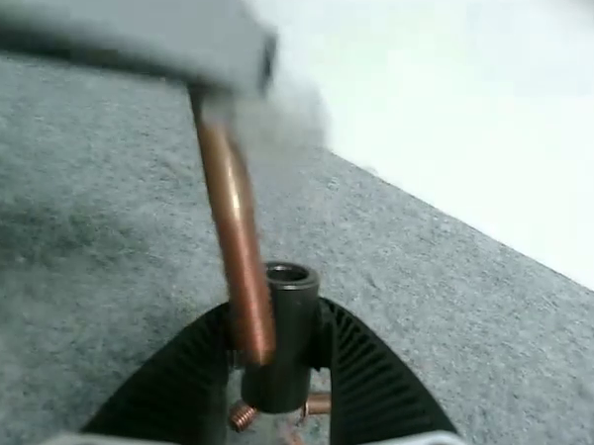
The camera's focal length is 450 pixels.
Question: How much further away from here is pixel (137, 268) than the dark sleeve at (284, 332), in centimetres? Tell me briefly.
Answer: Something like 15.3 cm.

Question: Give me the range from the camera to the copper bolt at (235, 243). In centimetres, please. Tell me briefly.
Answer: Close to 11.3 cm.

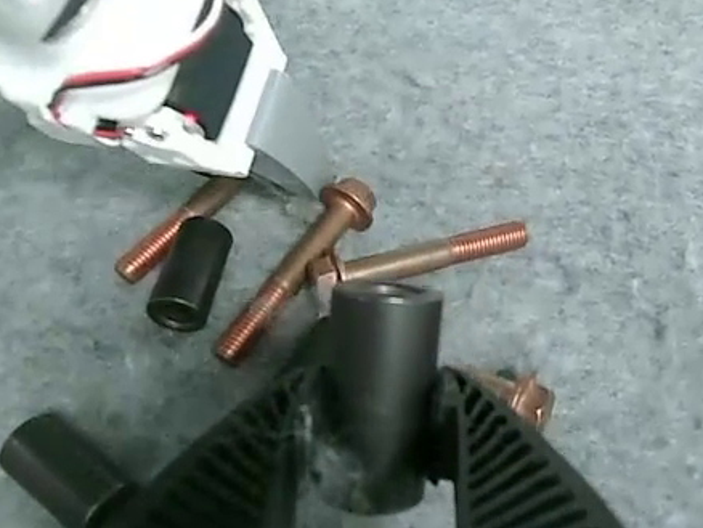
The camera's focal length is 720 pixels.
Question: How much further away from here is pixel (66, 60) than the black sleeve at (382, 377), in centimetres? Tell me briefly.
Answer: Something like 6.1 cm.

Question: Give me the range from the camera to pixel (469, 222). In centimetres, please. Tell me briefly.
Answer: Close to 25.4 cm.

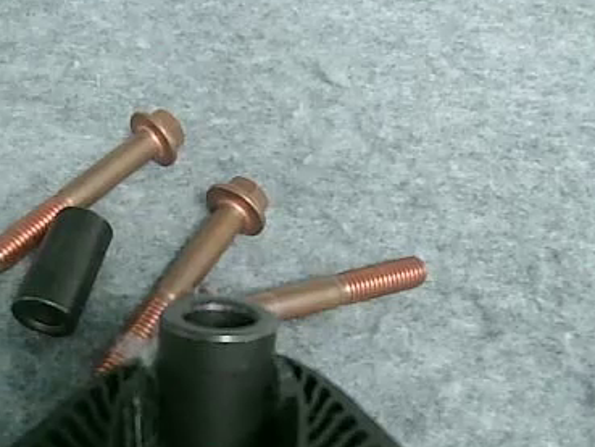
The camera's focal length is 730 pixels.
Question: Give me the range from the camera to the upright sleeve at (215, 430). In centimetres, please. Tell me briefly.
Answer: Close to 11.4 cm.

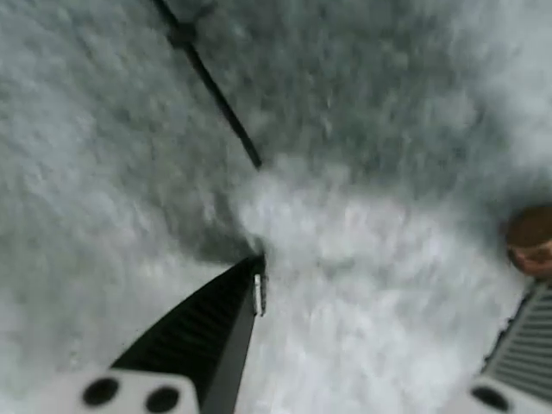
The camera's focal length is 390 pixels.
Question: Give me the range from the camera to pixel (293, 128). In centimetres, please. Tell me briefly.
Answer: Close to 11.0 cm.

